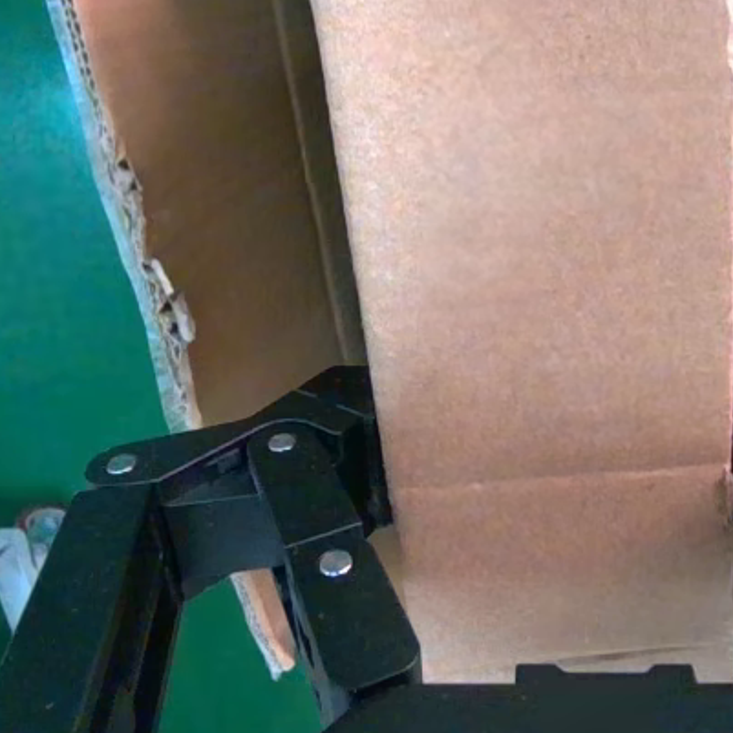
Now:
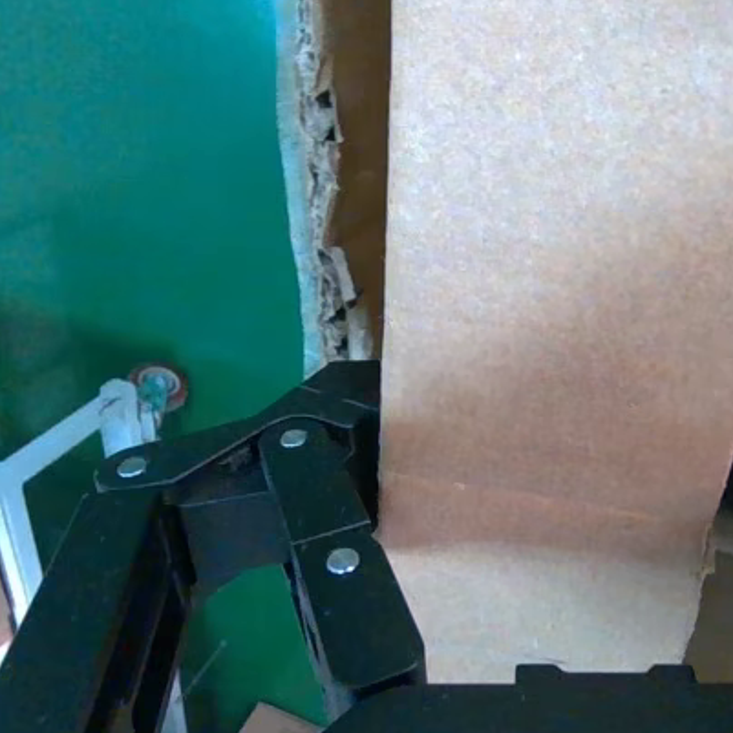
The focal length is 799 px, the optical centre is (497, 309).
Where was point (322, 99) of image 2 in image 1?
[122, 165]
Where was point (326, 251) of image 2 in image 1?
[149, 264]
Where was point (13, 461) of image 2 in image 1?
out of view
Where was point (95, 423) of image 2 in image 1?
out of view
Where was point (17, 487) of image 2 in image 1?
out of view
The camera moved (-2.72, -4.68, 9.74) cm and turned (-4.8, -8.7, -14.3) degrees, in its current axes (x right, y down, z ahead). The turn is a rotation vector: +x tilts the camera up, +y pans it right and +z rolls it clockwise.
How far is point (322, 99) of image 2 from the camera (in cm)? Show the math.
Same point in image 1: (122, 165)
Lens distortion: small
With the camera's turn undone = (122, 165) rotated by (4.8, 8.7, 14.3) degrees = (306, 33)
Shift in y = 33 - 99 = -66 px
Pixels from centre = 33 - 309 = -276 px
Depth = (focal length * move down - pixels from centre * move ahead) / shift = (799 * (-4.68) - (-276) * 9.74) / (-66) = (-3739.32 - (-2688.24)) / (-66) = -1051.08 / (-66) = 15.9 cm
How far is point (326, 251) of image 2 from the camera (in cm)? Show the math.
Same point in image 1: (149, 264)
Lens distortion: small
With the camera's turn undone = (149, 264) rotated by (4.8, 8.7, 14.3) degrees = (310, 134)
Shift in y = 134 - 251 = -117 px
Pixels from centre = 134 - 309 = -175 px
Depth = (focal length * move down - pixels from centre * move ahead) / shift = (799 * (-4.68) - (-175) * 9.74) / (-117) = (-3739.32 - (-1704.5)) / (-117) = -2034.82 / (-117) = 17.4 cm
